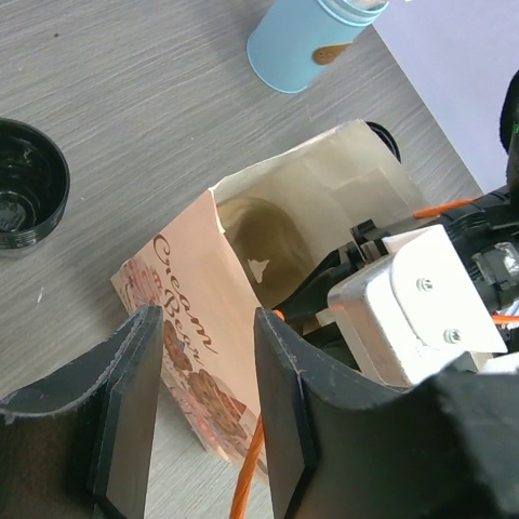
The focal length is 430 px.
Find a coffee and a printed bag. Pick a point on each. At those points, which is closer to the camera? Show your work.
Coffee: pixel (0, 185), depth ≈ 37.0 cm
Printed bag: pixel (194, 324), depth ≈ 26.5 cm
Comparison: 26.5 < 37.0
Closer: printed bag
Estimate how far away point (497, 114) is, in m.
0.679
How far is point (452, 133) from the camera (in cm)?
72.5
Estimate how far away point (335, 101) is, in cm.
62.7
